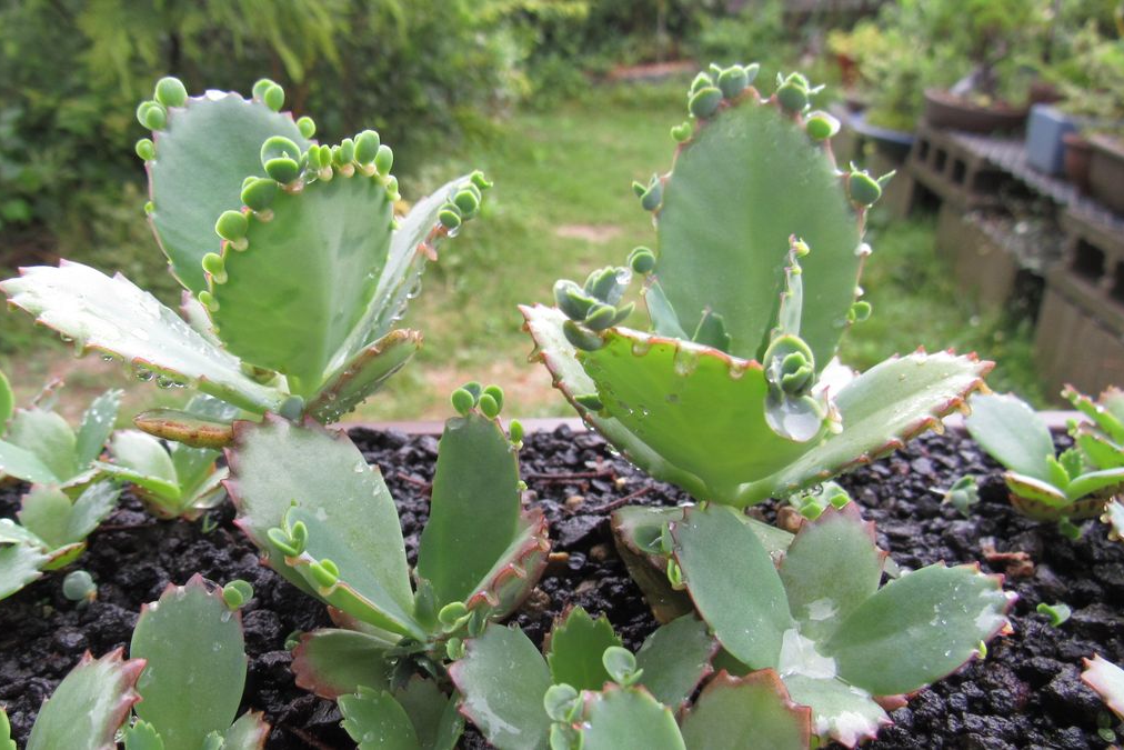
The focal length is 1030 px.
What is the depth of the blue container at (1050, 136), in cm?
88.9
